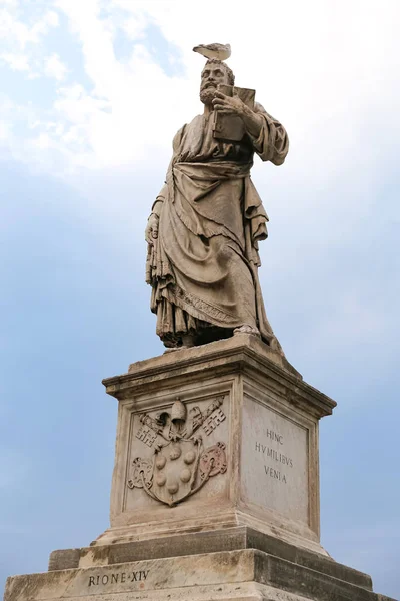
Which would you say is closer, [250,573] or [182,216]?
[250,573]

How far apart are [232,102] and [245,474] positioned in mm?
3993

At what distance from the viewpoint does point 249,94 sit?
9.51 metres

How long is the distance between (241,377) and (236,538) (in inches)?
63.8

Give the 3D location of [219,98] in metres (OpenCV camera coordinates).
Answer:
(0.21, -2.19, 9.31)

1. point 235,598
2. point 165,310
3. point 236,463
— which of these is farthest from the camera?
point 165,310

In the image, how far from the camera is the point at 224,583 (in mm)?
6762

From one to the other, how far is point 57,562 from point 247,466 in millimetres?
2108

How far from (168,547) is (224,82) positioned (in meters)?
5.17

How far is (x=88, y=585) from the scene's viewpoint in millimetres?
7746

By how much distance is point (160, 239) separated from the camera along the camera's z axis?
955 cm

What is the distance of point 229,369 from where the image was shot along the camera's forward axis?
8.20 metres

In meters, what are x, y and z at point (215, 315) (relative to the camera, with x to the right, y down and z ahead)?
(0.16, 0.15, 8.92)

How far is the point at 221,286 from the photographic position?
9031 mm

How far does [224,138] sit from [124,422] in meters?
3.27

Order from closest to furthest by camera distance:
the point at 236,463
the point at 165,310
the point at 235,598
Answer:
the point at 235,598
the point at 236,463
the point at 165,310

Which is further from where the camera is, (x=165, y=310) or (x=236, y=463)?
(x=165, y=310)

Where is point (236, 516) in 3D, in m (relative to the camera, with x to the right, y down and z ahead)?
(0.32, 1.86, 7.41)

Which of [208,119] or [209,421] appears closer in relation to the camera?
[209,421]

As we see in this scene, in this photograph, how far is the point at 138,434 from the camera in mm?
8805

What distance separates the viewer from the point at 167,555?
24.6 feet

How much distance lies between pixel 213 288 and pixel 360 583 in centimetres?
331

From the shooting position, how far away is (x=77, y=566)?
8.15 meters
